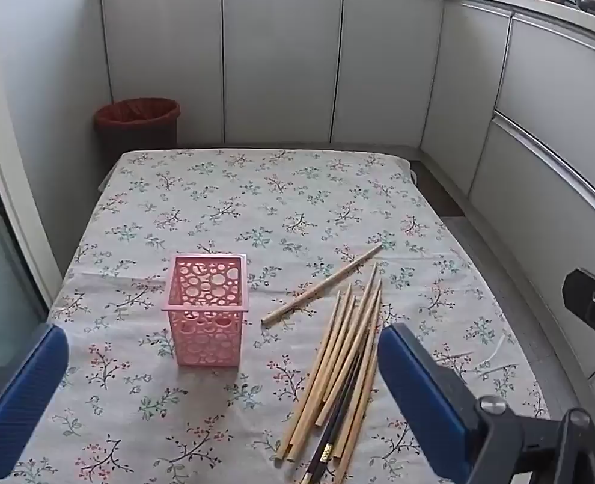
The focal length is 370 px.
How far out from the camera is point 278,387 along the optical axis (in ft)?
1.194

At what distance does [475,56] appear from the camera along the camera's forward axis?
3.288 feet

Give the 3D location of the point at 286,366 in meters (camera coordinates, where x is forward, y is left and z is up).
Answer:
(0.386, 0.008, -0.135)

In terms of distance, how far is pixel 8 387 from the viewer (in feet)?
0.206

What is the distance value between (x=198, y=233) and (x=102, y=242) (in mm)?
145

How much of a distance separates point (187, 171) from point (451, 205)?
101.6 centimetres

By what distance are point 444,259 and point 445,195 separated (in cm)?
89.4

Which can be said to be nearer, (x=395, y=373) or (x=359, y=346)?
(x=395, y=373)

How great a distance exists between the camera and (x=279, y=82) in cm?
118.1

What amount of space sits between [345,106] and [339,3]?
37.9cm

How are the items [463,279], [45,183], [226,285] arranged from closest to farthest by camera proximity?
[226,285] < [463,279] < [45,183]

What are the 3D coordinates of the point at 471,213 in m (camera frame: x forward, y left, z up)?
(1.206, -0.623, 0.090)

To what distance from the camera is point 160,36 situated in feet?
3.265

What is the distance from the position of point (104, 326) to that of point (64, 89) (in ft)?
2.146

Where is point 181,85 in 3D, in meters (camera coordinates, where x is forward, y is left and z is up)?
(1.116, 0.375, 0.529)

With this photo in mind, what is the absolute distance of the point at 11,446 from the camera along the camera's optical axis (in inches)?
2.25

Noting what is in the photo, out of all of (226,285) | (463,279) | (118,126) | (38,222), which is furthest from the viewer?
(118,126)

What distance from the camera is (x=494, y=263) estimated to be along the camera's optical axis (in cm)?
107.0

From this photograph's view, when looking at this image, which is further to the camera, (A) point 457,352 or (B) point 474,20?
(B) point 474,20

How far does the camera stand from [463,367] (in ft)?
1.308

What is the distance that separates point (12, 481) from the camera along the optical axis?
0.699 feet

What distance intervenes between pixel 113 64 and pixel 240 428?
1170mm

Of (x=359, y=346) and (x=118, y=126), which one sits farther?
(x=118, y=126)
